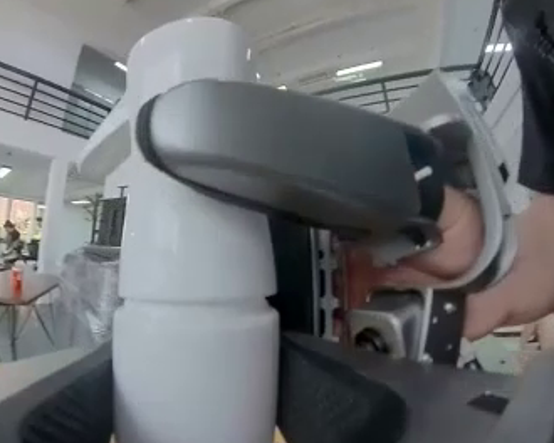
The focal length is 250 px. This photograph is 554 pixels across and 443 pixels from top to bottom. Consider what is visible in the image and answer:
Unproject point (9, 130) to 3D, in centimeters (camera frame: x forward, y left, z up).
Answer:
(242.0, 418.5, 153.4)

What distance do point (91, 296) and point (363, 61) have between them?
838.5cm

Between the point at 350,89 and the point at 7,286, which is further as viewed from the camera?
the point at 350,89

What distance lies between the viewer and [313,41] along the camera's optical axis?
6332 millimetres

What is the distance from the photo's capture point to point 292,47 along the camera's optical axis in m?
6.57

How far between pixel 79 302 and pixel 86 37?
5.90 metres

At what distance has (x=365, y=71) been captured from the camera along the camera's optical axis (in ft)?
22.92

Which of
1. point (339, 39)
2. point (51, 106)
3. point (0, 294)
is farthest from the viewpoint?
point (339, 39)

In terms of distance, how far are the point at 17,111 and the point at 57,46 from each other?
5.802 ft

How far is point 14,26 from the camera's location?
2.18 m

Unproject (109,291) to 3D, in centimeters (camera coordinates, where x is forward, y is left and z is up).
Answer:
(118.5, 91.1, -41.5)

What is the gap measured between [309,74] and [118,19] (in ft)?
18.18

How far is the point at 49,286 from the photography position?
58.10 inches

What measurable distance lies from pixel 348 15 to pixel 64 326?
7.68m

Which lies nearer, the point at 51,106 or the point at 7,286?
the point at 7,286

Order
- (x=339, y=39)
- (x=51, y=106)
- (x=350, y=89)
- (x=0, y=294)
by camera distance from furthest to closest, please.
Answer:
(x=339, y=39), (x=350, y=89), (x=51, y=106), (x=0, y=294)

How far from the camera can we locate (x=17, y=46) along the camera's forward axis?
2.35 meters

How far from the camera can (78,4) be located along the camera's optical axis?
3.21 m

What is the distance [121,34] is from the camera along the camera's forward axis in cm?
440.6

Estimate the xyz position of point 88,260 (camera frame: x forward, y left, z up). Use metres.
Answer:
(1.237, 1.122, -0.261)

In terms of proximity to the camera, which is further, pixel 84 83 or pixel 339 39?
pixel 339 39

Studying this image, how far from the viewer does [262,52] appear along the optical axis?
666.5cm

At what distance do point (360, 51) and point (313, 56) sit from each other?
1.36 metres
